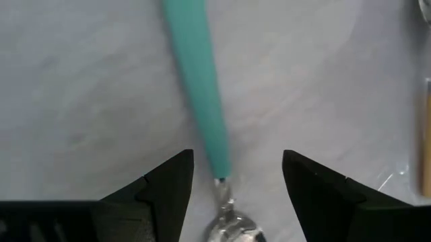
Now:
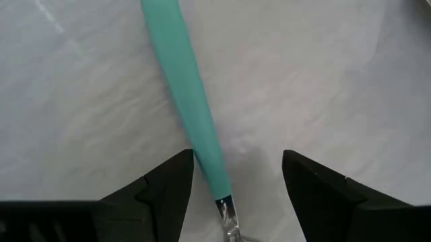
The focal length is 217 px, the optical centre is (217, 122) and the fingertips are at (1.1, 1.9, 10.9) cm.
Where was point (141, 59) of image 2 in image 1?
[149, 26]
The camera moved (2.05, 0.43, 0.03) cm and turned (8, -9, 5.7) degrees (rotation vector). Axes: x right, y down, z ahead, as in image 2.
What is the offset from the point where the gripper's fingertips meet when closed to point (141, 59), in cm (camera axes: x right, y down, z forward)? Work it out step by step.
In image 1: (149, 26)
Lens distortion: small
With the camera's turn undone = (149, 26) rotated by (-8, 9, -5.7) degrees = (180, 68)
Disparity in x = 180 − 141 = 39 px
Pixels from centre = 180 − 217 = -37 px
Depth = (focal length × move right − pixels from centre × move ahead) ÷ disparity = (217 × 2.05 − (-37) × 0.03) ÷ 39 = (444.85 − (-1.11)) ÷ 39 = 445.96 ÷ 39 = 11.4 cm
Right of the camera = (x − centre x) × depth ÷ focal length = (141 − 217) × 11.4 ÷ 217 = -4.0 cm
Down from the camera = (y − centre y) × depth ÷ focal length = (59 − 122) × 11.4 ÷ 217 = -3.3 cm
From the fingertips = (right, down, depth) − fingertips = (-4.0, -3.3, 11.4) − (1.1, 1.9, 10.9) = (-5.1, -5.2, 0.5) cm
Between the fingers? no
